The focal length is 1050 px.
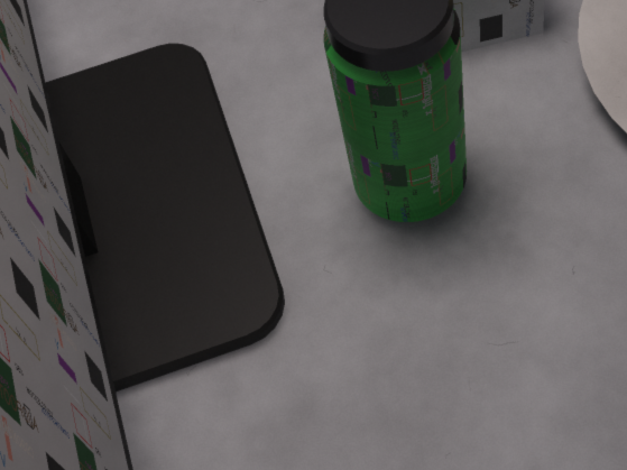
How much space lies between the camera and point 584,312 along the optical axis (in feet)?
1.769

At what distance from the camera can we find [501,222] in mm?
575

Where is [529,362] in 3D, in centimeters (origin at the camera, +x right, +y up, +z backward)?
(11.0, -6.5, -52.9)

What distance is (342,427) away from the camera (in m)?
0.526

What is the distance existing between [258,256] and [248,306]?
31 millimetres

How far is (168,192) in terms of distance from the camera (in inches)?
23.91

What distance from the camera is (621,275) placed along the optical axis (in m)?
0.547

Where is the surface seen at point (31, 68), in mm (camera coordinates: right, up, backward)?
(-138, 81, -529)

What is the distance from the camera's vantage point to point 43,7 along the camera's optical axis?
71.6cm

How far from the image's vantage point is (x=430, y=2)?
47.5cm

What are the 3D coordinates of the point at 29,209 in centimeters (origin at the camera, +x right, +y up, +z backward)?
(-11.0, 1.0, -41.5)

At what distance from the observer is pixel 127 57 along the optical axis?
2.187 ft

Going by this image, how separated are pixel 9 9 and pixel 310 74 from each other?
193mm

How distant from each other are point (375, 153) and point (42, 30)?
0.288 metres

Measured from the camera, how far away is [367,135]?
1.699 feet
